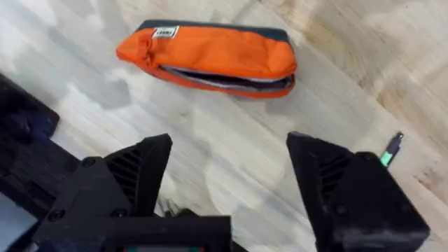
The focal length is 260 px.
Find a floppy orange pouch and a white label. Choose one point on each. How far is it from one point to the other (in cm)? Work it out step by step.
Floppy orange pouch: pixel (234, 59), depth ≈ 27.7 cm
White label: pixel (165, 32), depth ≈ 31.9 cm
Gap in the image plane ≈ 9.5 cm
Depth gap = 31.9 − 27.7 = 4.2 cm
Straight-line distance = √(gap in the image plane² + depth gap²) = √(9.5² + 4.2²) = 10.4 cm
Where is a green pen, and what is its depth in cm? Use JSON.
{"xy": [393, 149], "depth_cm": 36.8}
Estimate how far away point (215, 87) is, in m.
0.294
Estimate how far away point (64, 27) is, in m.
0.401
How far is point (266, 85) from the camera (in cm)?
28.8
